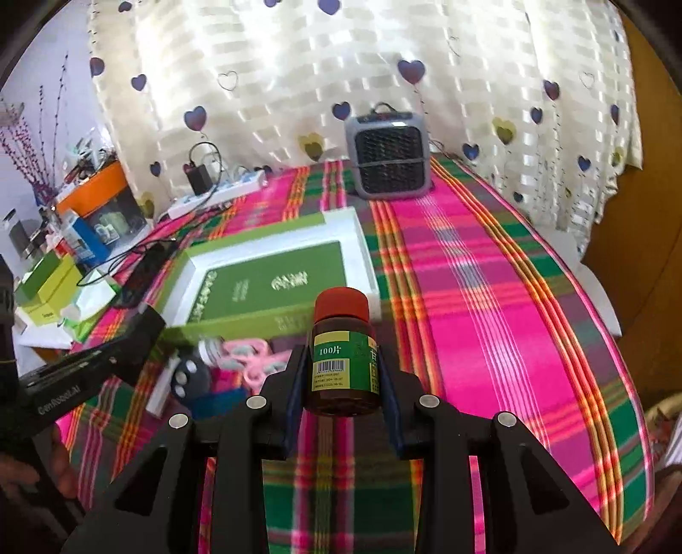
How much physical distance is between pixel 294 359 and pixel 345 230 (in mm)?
237

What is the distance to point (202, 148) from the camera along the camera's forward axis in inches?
20.76

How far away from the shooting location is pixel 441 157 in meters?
0.506

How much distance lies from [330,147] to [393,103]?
0.182 m

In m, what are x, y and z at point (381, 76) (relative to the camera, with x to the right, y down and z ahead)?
(0.093, -0.461, 0.435)

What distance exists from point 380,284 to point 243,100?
523 millimetres

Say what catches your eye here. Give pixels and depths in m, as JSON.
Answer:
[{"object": "brown pill bottle", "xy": [343, 358], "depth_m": 0.099}, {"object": "black key fob", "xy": [188, 375], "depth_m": 0.189}, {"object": "box", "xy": [273, 281], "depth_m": 0.283}]

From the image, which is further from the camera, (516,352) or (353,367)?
(516,352)

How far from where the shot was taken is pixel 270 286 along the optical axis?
0.279m

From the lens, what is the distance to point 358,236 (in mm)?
304

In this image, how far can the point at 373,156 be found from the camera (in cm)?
32.8

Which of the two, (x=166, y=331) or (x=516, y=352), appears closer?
(x=516, y=352)

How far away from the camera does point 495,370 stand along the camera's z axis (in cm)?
16.6

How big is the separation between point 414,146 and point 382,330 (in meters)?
0.254

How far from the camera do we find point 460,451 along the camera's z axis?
54 mm

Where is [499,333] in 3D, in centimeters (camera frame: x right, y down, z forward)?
(13.5, 4.0, 18.8)

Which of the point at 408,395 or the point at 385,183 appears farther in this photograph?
the point at 385,183

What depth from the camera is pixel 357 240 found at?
0.309 metres
